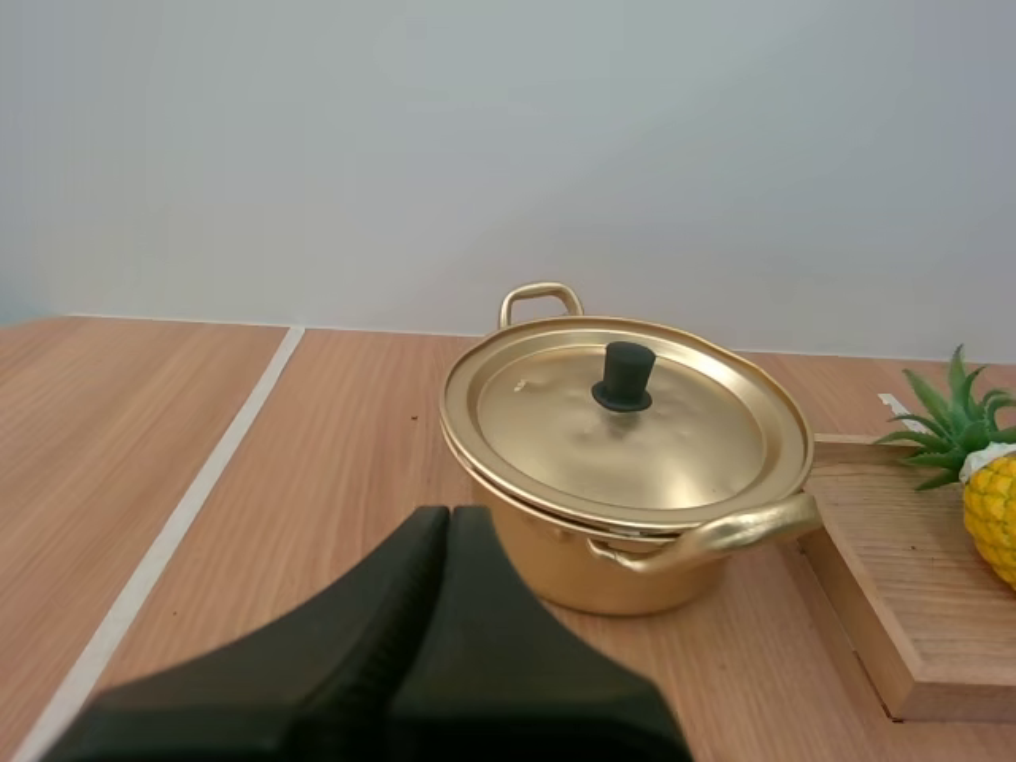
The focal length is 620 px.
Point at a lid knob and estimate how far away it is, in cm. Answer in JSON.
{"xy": [629, 361], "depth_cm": 27.1}
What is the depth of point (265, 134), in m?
0.413
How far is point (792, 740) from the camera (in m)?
0.230
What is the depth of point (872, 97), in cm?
40.4
